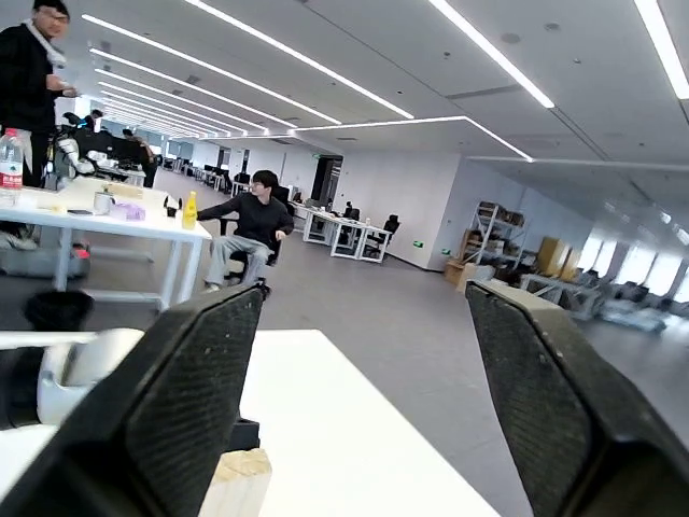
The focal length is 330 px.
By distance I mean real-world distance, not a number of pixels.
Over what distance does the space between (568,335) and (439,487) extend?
54.2 centimetres

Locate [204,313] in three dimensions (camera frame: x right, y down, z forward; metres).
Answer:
(-0.033, 0.009, 0.070)

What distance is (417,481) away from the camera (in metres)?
0.497

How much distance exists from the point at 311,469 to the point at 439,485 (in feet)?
0.649

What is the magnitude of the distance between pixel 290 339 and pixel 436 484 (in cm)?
46.9

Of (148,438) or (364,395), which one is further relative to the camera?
(364,395)

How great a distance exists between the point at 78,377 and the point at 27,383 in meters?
0.035

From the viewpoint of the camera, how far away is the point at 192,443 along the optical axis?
64mm

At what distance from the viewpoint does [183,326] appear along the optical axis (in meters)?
0.065

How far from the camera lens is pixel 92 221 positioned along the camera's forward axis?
4.602 ft

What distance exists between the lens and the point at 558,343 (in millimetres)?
62

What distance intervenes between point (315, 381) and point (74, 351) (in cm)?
45.5

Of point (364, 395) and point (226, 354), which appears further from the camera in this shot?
point (364, 395)

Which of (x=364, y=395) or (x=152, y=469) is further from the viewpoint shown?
(x=364, y=395)

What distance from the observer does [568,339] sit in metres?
0.062

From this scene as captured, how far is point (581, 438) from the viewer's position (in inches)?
2.12

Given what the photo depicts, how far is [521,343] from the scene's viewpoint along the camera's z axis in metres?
0.070

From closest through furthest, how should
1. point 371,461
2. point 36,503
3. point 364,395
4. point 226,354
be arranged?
point 36,503
point 226,354
point 371,461
point 364,395

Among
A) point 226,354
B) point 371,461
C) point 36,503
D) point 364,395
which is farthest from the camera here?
point 364,395

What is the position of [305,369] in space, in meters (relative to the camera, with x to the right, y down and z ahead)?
(-0.116, 0.211, 0.719)

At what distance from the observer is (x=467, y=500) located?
1.596ft

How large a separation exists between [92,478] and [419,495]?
1.745 ft

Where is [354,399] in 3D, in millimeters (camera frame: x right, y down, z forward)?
(-6, 254, 663)
